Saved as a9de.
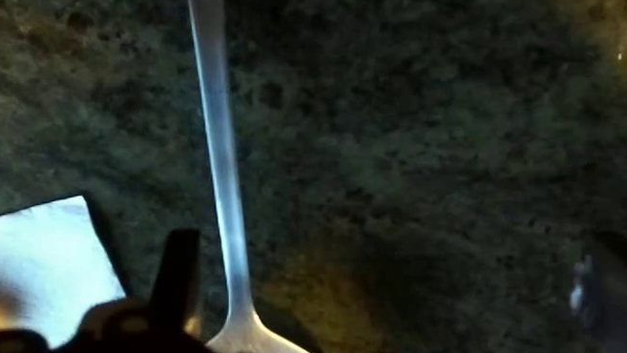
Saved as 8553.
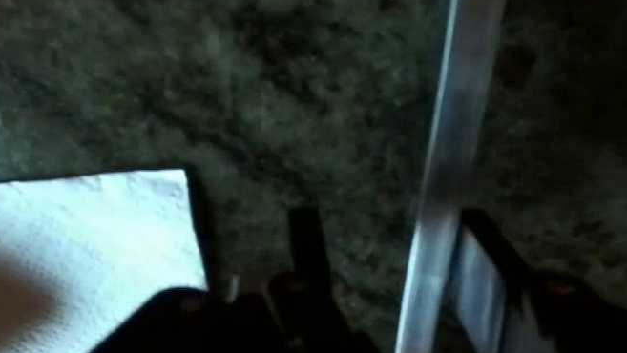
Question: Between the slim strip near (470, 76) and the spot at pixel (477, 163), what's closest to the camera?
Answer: The slim strip near (470, 76)

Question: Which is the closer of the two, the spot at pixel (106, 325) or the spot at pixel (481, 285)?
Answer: The spot at pixel (481, 285)

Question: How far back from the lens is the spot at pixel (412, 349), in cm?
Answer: 17.5 centimetres

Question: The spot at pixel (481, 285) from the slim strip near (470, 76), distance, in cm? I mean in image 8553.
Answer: 4.5 centimetres

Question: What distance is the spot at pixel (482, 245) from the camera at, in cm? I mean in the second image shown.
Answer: 15.4 centimetres

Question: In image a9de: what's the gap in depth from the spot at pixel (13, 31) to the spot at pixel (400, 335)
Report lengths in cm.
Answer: 5.5 centimetres

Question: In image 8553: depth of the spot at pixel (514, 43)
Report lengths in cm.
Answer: 17.1 centimetres

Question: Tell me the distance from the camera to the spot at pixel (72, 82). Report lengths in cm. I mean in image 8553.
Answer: 17.3 centimetres

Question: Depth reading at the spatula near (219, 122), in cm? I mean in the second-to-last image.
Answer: 26.7 centimetres

